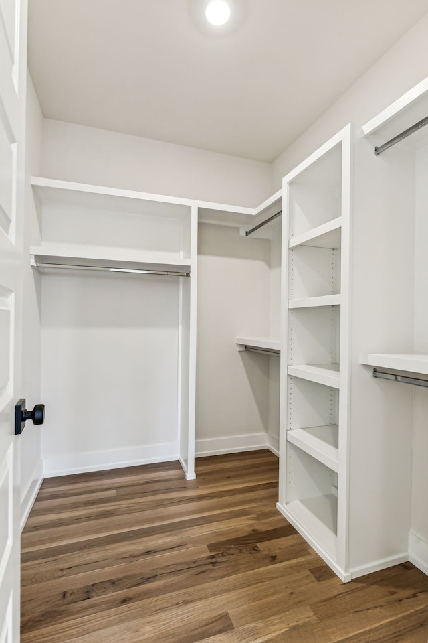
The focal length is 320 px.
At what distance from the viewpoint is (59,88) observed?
7.25 feet

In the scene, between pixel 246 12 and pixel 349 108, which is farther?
pixel 349 108

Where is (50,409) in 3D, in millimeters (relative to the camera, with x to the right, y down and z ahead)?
(-1273, 685, 2527)

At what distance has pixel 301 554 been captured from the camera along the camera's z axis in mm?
1717

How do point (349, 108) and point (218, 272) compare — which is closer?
point (349, 108)

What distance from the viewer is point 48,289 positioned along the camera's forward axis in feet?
8.27

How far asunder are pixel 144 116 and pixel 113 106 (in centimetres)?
23

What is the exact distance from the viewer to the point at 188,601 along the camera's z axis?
1.42 metres

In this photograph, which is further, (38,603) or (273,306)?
(273,306)

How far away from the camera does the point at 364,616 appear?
135 cm

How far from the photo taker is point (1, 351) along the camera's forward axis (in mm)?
681

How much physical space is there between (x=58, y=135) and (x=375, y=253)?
8.13ft

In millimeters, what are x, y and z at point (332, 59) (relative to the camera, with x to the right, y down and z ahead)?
(715, -1572, 1954)

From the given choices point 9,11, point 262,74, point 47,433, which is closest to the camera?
point 9,11

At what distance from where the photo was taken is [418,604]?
1405mm

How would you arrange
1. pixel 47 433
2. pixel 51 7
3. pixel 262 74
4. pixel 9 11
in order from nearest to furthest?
1. pixel 9 11
2. pixel 51 7
3. pixel 262 74
4. pixel 47 433

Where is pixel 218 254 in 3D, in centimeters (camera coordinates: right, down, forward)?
(4, -61, 298)

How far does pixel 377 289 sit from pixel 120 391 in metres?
2.07

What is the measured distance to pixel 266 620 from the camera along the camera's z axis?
1330mm

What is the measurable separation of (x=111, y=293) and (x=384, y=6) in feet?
7.88

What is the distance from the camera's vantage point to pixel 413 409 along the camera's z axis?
66.4 inches

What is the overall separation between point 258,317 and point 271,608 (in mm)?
2152

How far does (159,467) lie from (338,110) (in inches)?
120
